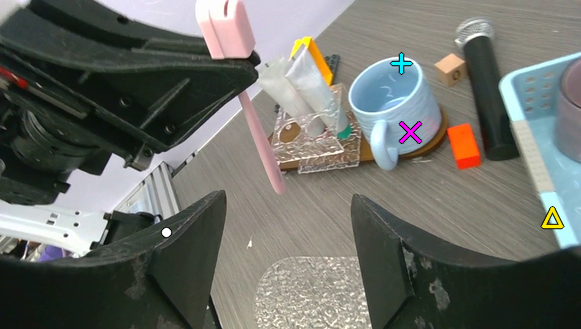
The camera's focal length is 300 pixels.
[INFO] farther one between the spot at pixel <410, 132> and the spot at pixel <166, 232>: spot at pixel <410, 132>
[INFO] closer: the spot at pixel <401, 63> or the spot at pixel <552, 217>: spot at pixel <552, 217>
